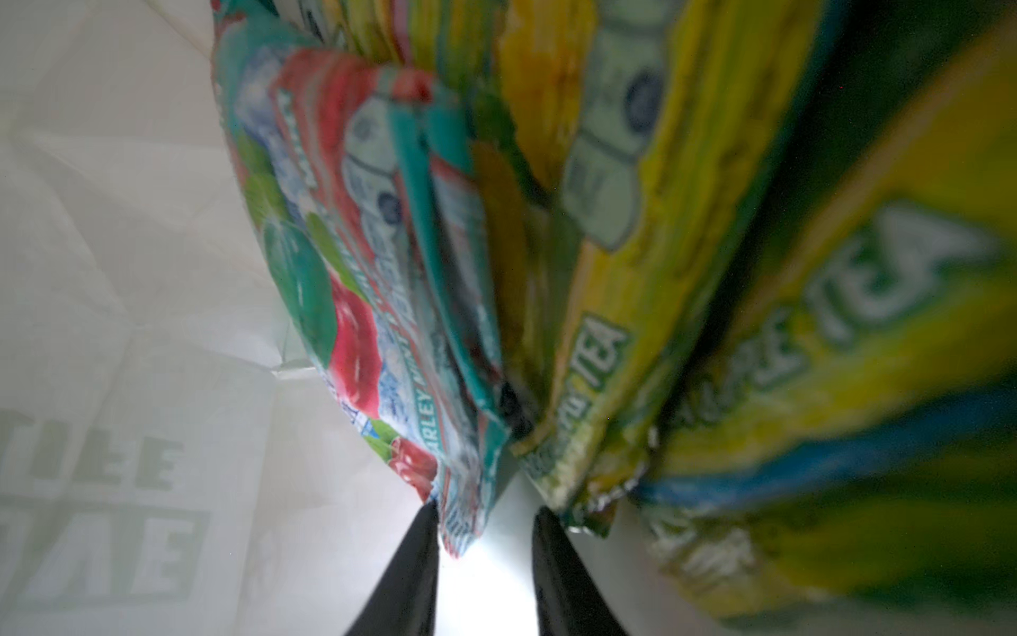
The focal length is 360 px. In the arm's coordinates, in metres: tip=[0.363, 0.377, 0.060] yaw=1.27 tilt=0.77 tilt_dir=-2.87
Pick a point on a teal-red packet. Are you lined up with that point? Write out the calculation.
Teal-red packet: pixel (353, 264)
Going straight down, the gripper lands at: (481, 521)
Error right in the image ≈ -0.012 m
Error up in the image ≈ 0.058 m
Image right, in the arm's axes = (cos(yaw), sin(yaw)) = (cos(1.27), sin(1.27)) = (0.296, 0.955)
Image up, in the arm's axes = (-sin(yaw), cos(yaw)) = (-0.955, 0.296)
Move = error right × image right + error up × image up = -0.012 × (0.296, 0.955) + 0.058 × (-0.955, 0.296) = (-0.059, 0.006) m
Target = tip + move = (0.363, 0.377) + (-0.059, 0.006) = (0.304, 0.383) m
Length of the move = √((-0.059)² + 0.006²) = 0.059 m
Lined up (within 0.02 m)? 0.059 ≥ 0.02, so no
